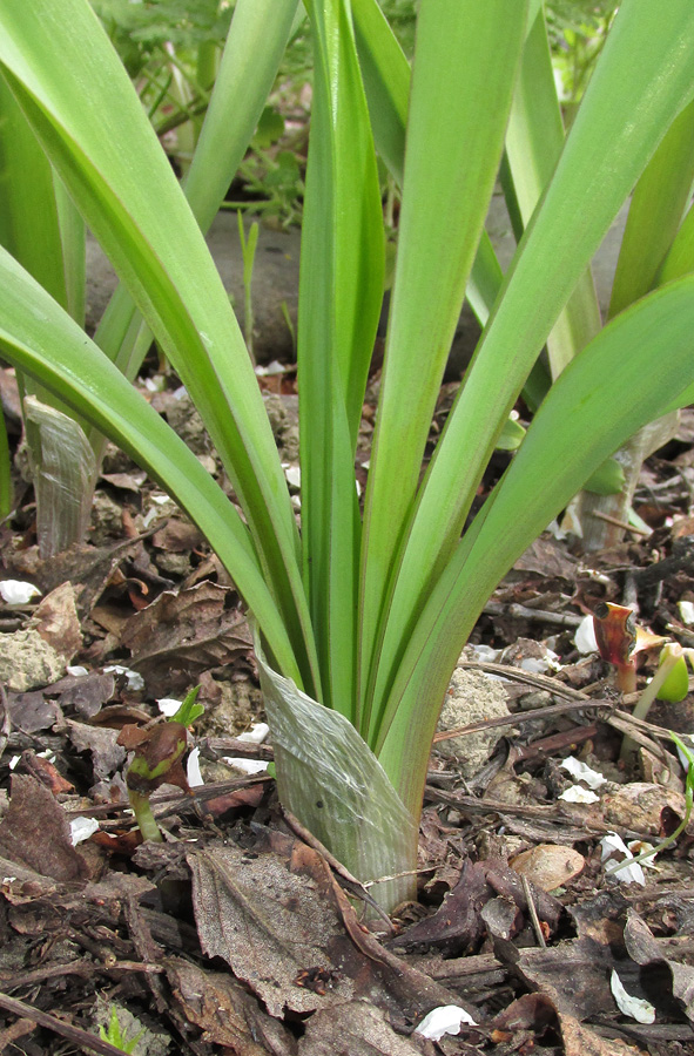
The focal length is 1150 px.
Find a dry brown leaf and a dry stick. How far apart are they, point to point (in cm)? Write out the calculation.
Dry brown leaf: pixel (186, 637), depth ≈ 41.1 cm
Dry stick: pixel (523, 717), depth ≈ 36.9 cm
Offset in the image plane ≈ 11.6 cm
Depth offset = 41.1 − 36.9 = 4.2 cm
Distance = √(offset in the image plane² + depth offset²) = √(11.6² + 4.2²) = 12.3 cm
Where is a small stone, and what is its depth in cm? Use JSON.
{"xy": [469, 711], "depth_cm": 38.0}
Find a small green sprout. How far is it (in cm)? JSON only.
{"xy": [157, 762], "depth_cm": 28.7}
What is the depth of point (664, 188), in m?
0.415
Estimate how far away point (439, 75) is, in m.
0.269
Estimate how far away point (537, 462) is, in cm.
27.9
